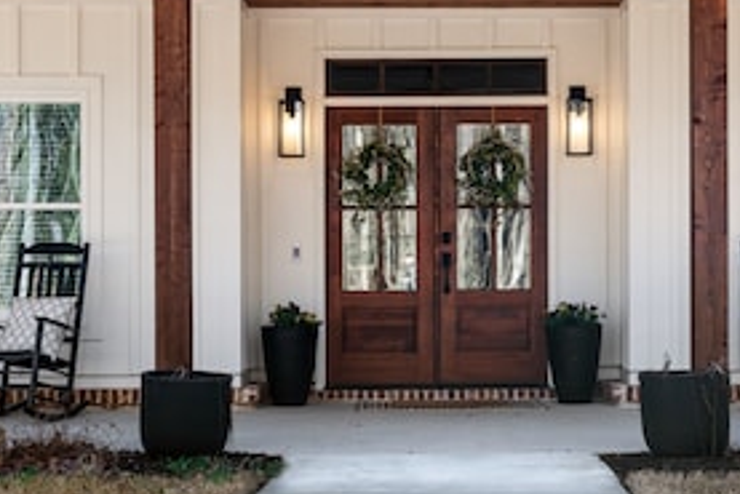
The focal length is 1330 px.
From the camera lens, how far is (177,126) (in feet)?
25.7

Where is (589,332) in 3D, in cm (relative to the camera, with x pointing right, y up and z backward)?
(164, -64, -993)

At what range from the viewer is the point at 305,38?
10.5 metres

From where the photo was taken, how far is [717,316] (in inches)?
306

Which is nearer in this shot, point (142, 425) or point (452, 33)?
point (142, 425)

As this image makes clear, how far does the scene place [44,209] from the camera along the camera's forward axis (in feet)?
33.3

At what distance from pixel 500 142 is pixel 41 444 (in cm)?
441

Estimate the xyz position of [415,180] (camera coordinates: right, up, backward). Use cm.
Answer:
(36, 53, -1055)

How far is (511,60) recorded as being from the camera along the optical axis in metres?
10.4

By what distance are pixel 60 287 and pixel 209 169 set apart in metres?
1.39

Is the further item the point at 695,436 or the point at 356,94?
the point at 356,94

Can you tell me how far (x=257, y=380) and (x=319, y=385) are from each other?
18.9 inches

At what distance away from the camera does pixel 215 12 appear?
9772mm

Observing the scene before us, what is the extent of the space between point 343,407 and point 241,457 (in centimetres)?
235

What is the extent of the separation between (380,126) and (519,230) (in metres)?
1.38

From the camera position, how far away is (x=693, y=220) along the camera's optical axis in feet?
25.5

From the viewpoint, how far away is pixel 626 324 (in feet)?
33.2

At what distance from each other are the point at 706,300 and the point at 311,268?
3.74 meters

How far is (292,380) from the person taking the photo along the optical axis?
10.1 meters

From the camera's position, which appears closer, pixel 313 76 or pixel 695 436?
pixel 695 436

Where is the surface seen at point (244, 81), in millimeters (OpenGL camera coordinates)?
(-957, 1272, -10244)
